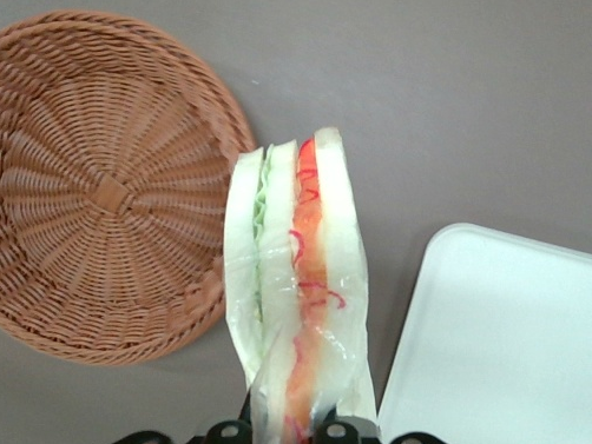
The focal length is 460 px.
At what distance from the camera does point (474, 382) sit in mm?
424

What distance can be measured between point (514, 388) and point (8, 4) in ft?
1.94

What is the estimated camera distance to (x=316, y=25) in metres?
0.41

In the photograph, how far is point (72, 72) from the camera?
42.5 cm

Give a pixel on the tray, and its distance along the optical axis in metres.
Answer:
[563, 371], 0.413 metres

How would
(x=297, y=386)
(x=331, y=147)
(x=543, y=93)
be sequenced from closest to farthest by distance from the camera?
(x=297, y=386), (x=331, y=147), (x=543, y=93)

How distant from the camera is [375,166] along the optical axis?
16.50 inches

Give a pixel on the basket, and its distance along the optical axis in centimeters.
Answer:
(80, 184), 43.5 centimeters

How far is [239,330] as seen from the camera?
0.518ft

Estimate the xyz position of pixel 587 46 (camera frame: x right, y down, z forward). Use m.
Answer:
(0.256, -0.154, 0.389)

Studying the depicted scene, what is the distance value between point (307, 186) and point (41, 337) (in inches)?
13.55

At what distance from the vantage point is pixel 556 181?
1.317 ft

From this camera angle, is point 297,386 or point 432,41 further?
point 432,41

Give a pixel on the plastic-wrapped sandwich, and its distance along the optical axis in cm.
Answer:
(296, 303), 15.4 cm

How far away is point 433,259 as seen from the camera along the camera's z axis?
416mm

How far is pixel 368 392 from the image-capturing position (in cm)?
15.4

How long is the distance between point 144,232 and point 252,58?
0.19 meters

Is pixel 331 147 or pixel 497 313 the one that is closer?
pixel 331 147

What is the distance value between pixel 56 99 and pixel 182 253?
17.7 cm

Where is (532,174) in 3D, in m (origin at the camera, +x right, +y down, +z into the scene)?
(0.216, -0.043, 0.403)
